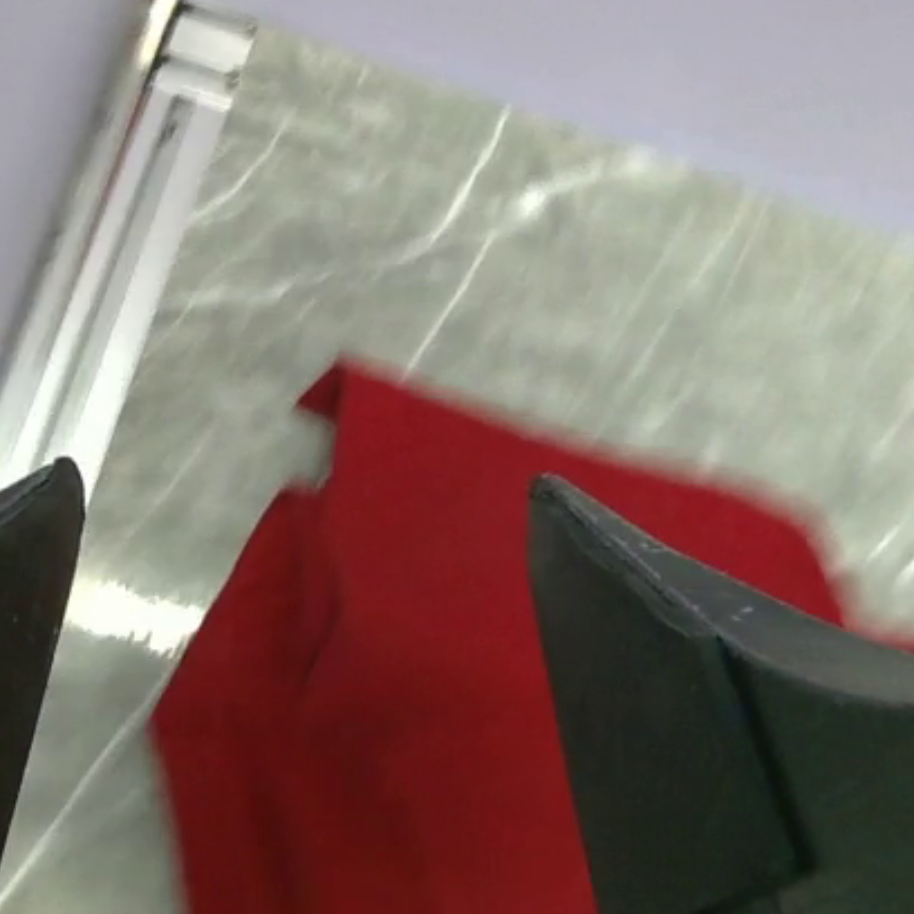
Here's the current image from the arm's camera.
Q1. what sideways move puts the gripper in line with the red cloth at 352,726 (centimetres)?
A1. 1.1 cm right

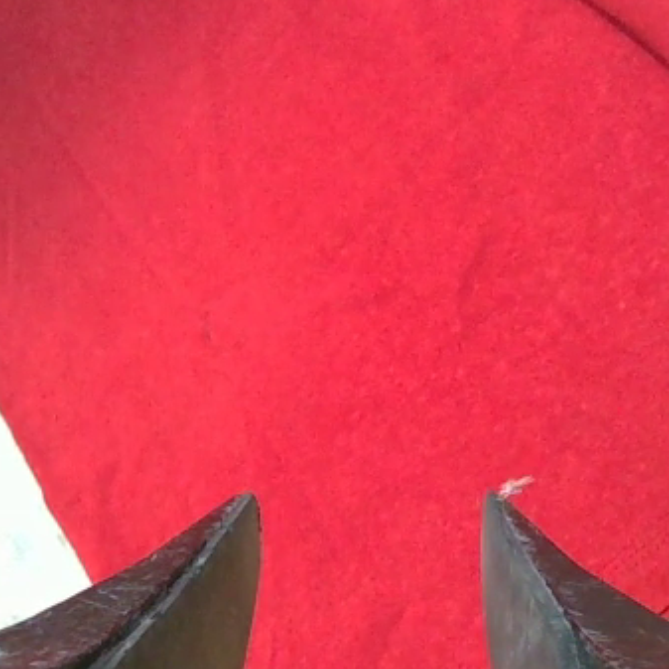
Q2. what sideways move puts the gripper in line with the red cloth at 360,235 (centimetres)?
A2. 1.1 cm left

